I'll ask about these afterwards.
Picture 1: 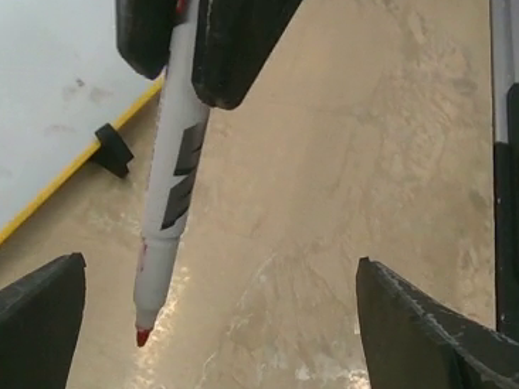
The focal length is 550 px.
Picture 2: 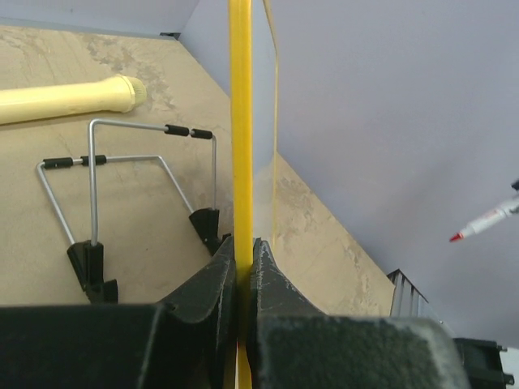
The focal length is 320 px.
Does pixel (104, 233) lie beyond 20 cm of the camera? Yes
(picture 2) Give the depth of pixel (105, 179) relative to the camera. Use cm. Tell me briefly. Pixel (105, 179) sits about 36.4 cm away.
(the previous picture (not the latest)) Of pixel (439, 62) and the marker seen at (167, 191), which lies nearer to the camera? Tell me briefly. I'd say the marker seen at (167, 191).
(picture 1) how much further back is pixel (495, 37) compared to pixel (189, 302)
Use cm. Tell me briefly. 18.4 cm farther.
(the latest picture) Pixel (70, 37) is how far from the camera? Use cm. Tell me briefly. The depth is 46.7 cm.
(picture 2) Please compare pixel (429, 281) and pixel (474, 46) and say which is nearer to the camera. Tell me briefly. Pixel (474, 46) is closer.
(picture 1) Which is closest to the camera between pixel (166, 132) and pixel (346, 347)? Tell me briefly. Pixel (166, 132), it seems.
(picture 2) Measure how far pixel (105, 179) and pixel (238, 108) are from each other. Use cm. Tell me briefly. ~32.3 cm
